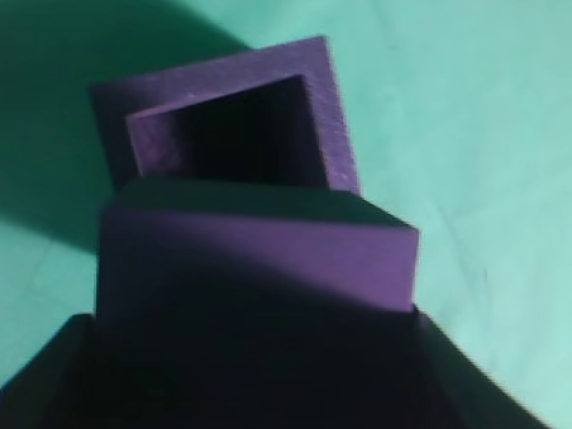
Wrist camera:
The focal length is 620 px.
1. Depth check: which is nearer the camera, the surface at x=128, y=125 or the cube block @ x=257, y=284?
The cube block @ x=257, y=284
